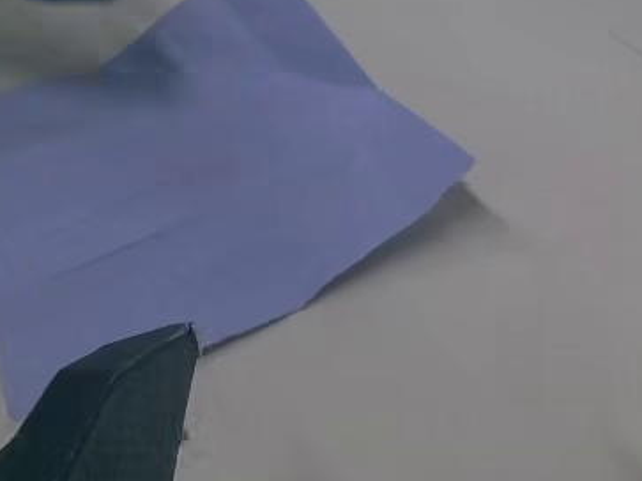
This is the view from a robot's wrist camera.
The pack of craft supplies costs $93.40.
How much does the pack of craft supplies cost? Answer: The pack of craft supplies costs $93.40.
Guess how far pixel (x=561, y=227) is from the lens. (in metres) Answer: 0.193
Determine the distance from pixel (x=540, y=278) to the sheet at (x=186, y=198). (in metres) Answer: 0.107
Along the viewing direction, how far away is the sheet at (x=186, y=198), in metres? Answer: 0.214
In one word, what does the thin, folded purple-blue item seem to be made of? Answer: Paper
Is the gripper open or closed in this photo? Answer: Can't tell for certain
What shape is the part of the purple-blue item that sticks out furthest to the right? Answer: It is a pointed corner.
